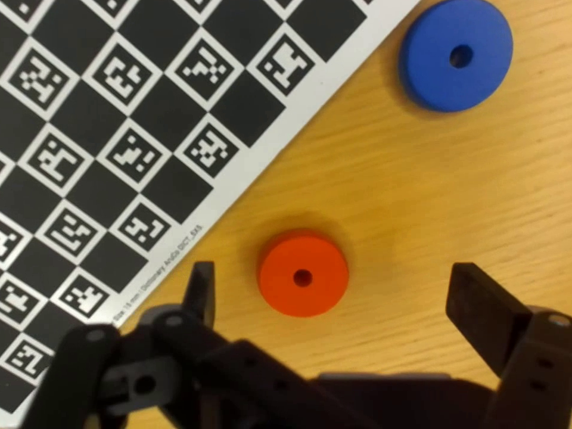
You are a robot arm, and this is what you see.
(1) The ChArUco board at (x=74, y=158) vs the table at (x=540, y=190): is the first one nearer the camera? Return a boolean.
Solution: True
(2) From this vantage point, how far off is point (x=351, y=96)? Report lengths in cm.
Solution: Around 16.6 centimetres.
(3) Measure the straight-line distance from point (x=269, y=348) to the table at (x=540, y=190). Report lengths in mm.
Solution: They're about 130 millimetres apart.
